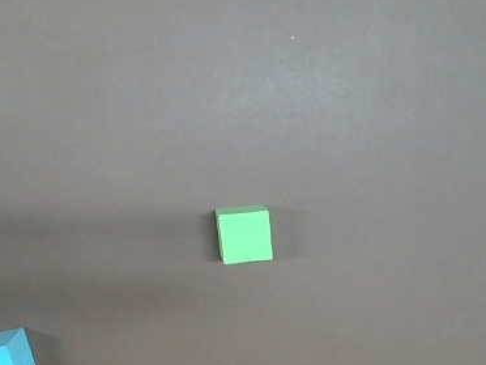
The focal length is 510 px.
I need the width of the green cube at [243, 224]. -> 6.1 cm
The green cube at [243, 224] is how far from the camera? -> 59.1 cm
